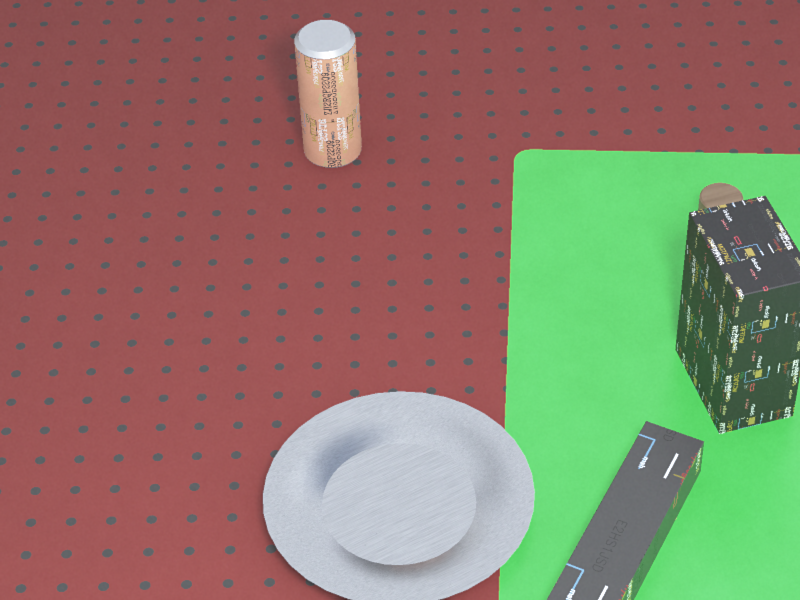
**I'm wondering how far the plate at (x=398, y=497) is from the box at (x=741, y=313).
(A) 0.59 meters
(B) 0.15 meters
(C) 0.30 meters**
C

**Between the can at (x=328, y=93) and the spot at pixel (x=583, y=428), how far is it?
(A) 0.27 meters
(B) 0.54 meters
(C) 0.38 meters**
C

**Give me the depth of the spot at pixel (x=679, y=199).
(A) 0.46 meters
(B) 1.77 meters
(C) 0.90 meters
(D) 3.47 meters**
B

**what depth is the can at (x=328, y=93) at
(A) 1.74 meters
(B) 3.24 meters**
A

